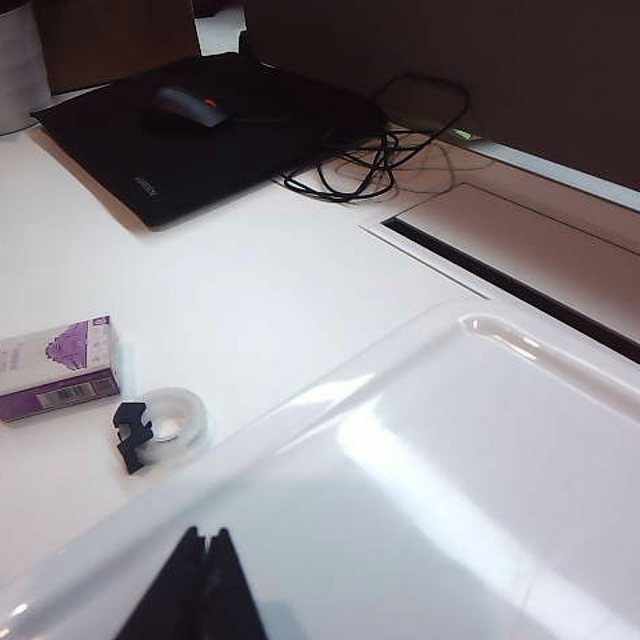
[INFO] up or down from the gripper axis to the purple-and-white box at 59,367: down
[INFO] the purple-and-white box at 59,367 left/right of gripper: left
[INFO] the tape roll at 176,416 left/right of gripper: left
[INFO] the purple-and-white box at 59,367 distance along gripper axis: 9.1 inches
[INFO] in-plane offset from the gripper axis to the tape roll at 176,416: 1.8 inches to the left, then 5.6 inches down
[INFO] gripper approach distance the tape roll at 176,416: 7.8 inches
